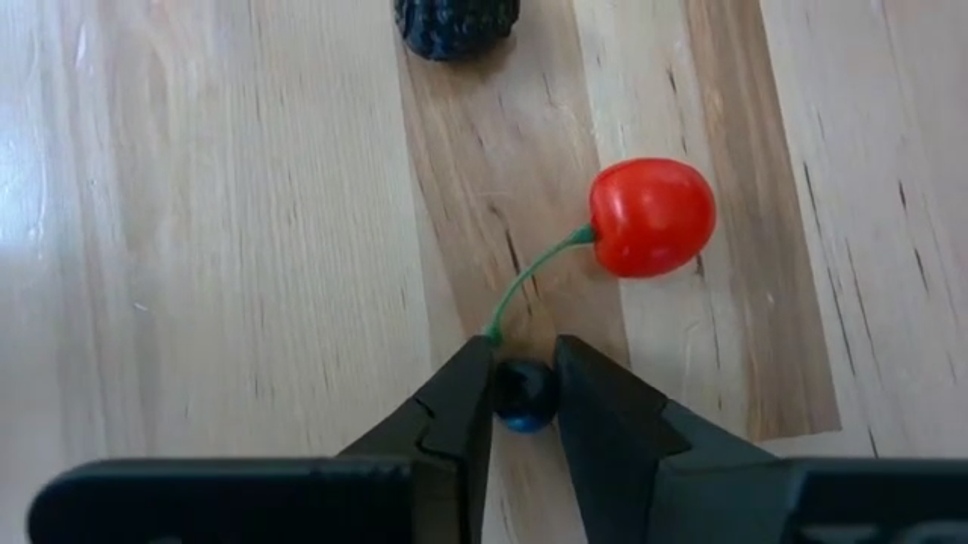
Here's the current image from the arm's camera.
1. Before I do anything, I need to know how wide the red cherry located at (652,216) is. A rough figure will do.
1 in
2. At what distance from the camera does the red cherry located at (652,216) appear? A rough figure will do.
4 in
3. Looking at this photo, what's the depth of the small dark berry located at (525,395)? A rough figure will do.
4 in
